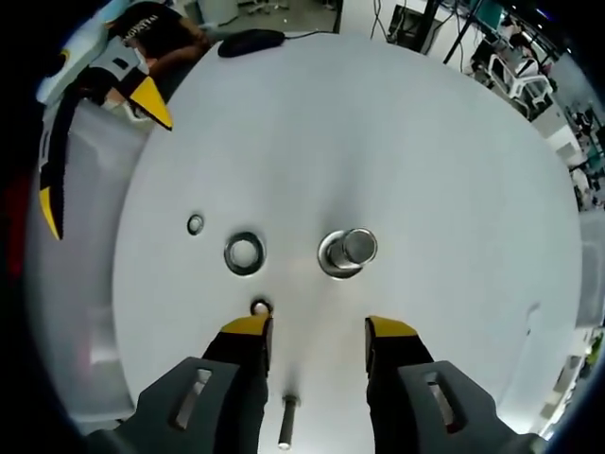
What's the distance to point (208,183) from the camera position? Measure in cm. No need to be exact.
17
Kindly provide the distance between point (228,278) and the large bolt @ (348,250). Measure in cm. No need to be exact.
11
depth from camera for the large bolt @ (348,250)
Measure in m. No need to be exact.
0.09
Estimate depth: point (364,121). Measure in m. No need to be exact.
0.18
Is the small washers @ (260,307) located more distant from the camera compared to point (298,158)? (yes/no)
No
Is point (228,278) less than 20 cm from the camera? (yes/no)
Yes
